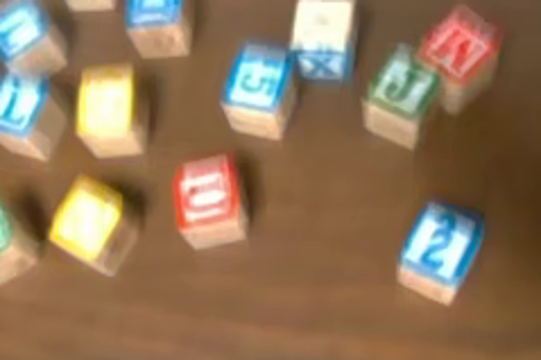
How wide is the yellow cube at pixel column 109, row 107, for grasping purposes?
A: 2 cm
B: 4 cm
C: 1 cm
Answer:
B: 4 cm
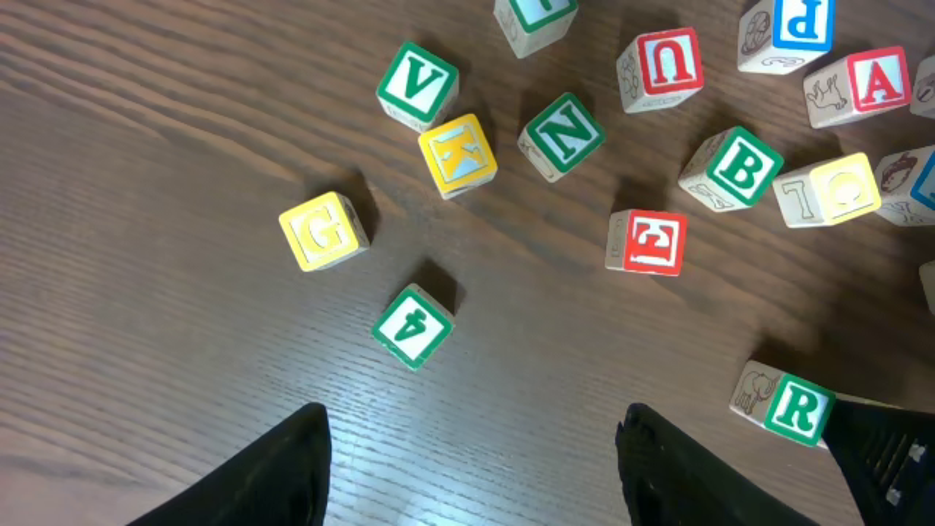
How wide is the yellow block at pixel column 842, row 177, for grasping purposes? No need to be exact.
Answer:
3 cm
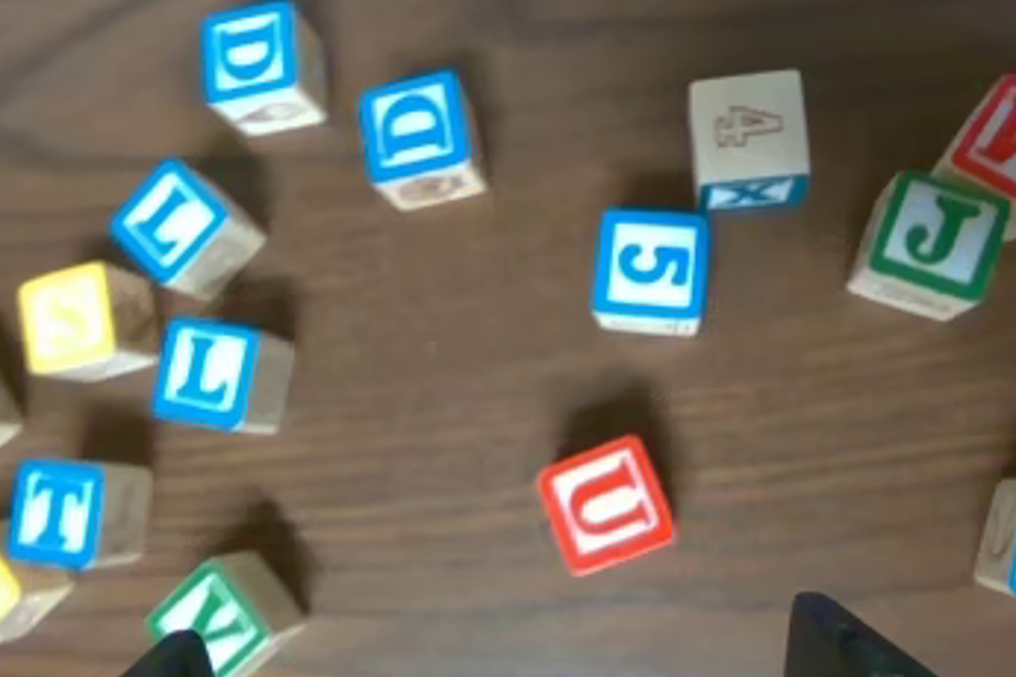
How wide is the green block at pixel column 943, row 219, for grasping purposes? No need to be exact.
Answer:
3 cm
